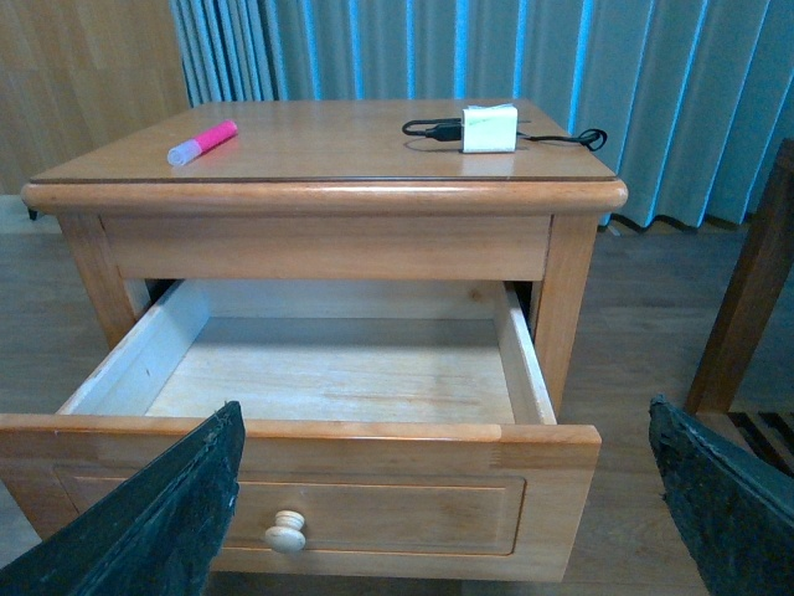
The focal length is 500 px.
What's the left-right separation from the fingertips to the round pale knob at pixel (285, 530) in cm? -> left by 8 cm
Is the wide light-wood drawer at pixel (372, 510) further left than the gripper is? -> yes
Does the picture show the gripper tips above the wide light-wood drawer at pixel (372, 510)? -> yes
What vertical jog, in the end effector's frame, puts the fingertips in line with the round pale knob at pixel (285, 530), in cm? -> down by 20 cm
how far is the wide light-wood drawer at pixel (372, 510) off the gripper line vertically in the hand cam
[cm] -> down by 20 cm
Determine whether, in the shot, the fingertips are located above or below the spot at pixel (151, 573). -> above
